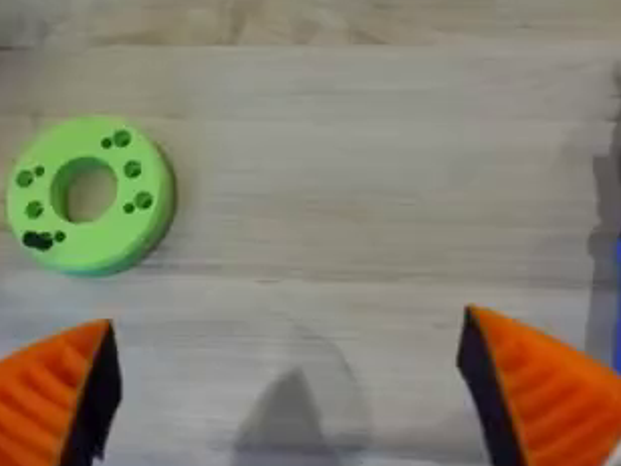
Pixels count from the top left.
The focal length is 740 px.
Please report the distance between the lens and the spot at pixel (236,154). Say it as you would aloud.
sixteen inches
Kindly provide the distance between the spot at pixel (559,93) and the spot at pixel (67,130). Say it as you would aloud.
eleven inches
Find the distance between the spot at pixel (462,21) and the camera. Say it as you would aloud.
seventeen inches
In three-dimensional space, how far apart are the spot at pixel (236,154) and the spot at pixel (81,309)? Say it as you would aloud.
five inches
